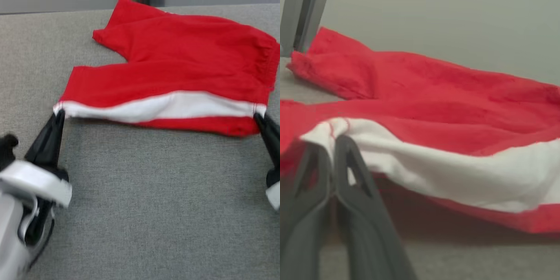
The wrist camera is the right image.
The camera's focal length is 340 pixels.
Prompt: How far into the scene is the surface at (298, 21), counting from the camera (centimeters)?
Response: Maybe 56.4 cm.

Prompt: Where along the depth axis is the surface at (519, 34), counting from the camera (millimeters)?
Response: 796 mm.

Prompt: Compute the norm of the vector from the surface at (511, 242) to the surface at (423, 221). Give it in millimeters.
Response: Somewhere around 58 mm.

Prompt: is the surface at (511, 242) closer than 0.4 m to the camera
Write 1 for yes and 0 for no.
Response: 1

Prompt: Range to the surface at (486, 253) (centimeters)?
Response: I'd estimate 20.8 cm.

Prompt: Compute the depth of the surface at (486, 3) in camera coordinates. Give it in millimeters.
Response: Depth: 704 mm.

